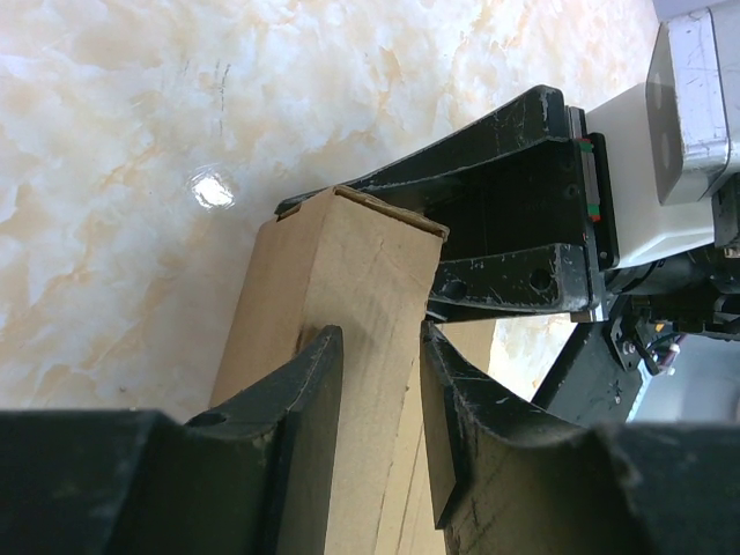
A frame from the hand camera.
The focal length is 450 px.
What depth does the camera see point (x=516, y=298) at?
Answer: Approximately 15.7 cm.
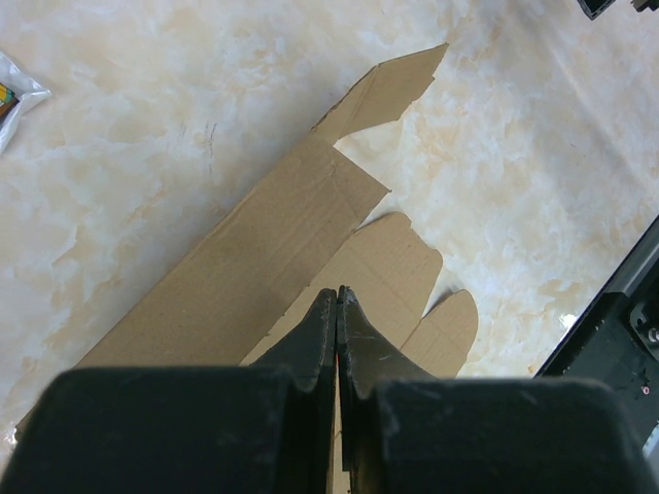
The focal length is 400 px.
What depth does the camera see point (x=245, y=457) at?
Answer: Approximately 3.0 cm.
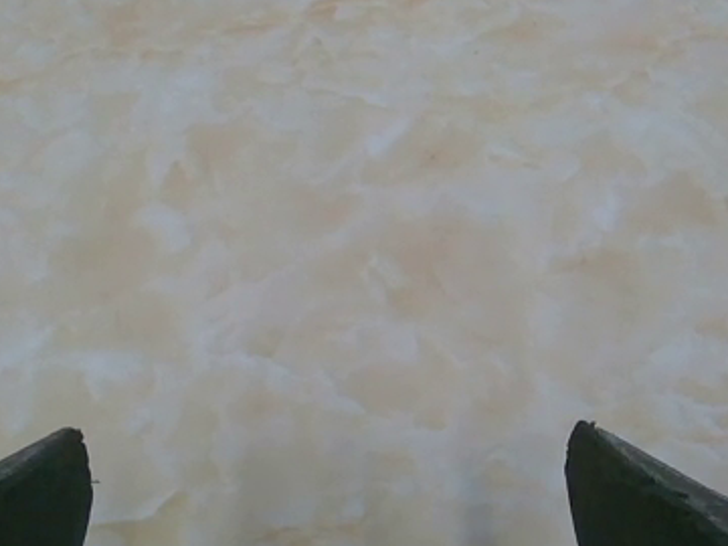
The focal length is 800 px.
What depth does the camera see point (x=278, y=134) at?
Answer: Approximately 30.4 cm.
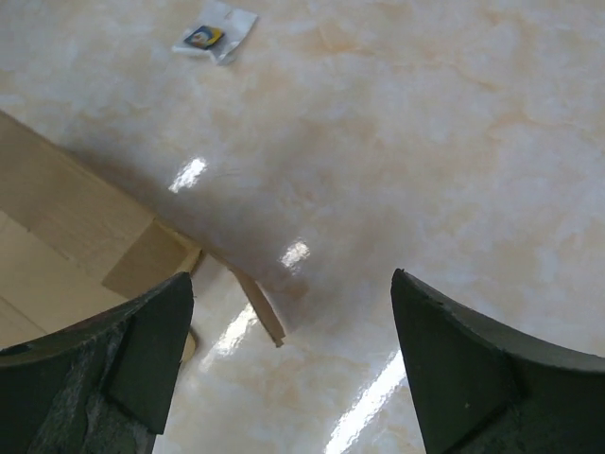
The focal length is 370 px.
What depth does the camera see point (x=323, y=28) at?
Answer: Approximately 31.2 cm.
